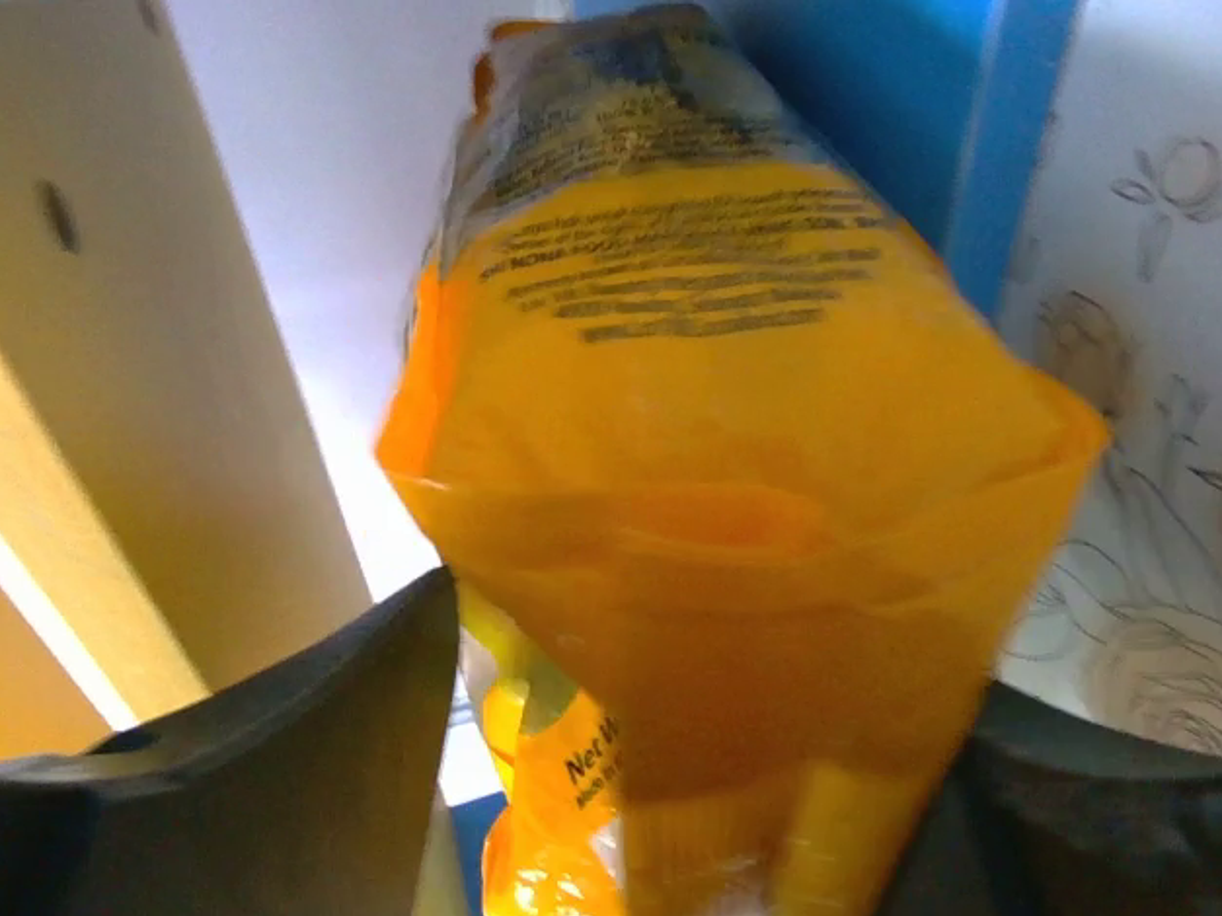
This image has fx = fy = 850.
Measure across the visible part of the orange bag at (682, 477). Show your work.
True size ≈ 6.0 cm
Opposite edges: (524, 631), (922, 244)
Size in pixels = √((922 - 524)² + (631 - 244)²) = 555 px
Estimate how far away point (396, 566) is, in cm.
72.5
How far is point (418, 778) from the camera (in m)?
0.12
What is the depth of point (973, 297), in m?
0.13
